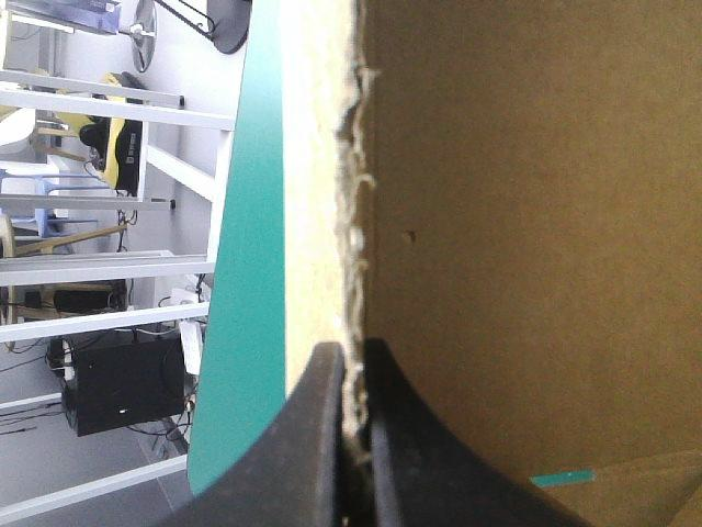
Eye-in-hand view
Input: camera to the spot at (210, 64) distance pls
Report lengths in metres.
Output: about 2.82 meters
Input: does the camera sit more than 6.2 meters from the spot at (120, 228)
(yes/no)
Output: no
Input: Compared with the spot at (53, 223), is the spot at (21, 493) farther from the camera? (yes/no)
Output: no
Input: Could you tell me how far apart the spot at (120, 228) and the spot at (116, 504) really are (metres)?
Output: about 1.70 meters
